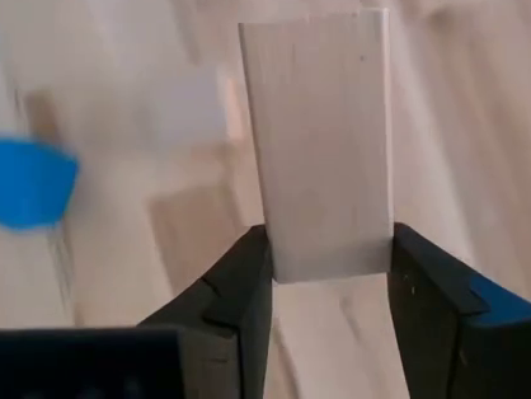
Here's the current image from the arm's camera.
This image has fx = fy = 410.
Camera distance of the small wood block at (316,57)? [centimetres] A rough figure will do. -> Approx. 8 centimetres
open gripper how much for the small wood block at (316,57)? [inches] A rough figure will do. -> Approx. 1 inch
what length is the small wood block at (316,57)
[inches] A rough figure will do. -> Approx. 2 inches
